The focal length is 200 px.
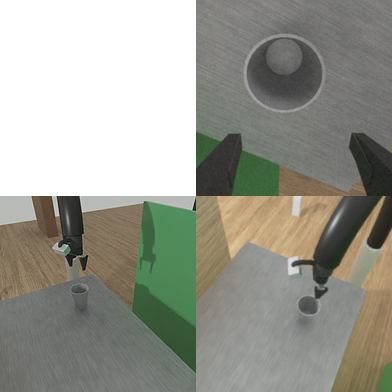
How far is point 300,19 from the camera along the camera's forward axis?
265 mm

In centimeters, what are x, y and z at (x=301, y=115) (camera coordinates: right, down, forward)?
(1.2, 2.7, 32.0)

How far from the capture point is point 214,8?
9.97 inches

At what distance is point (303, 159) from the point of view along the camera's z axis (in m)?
0.355

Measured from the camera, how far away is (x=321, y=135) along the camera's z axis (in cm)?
33.6

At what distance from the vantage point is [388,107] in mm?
322

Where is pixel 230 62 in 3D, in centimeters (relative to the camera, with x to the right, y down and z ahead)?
(-8.9, -5.1, 28.1)

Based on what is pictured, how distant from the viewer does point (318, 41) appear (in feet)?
0.907

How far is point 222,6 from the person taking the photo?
253 millimetres

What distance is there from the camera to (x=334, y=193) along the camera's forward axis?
1261 mm

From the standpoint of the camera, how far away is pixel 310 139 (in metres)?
0.339

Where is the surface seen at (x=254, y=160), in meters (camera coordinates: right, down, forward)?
(-0.165, 0.260, 0.829)
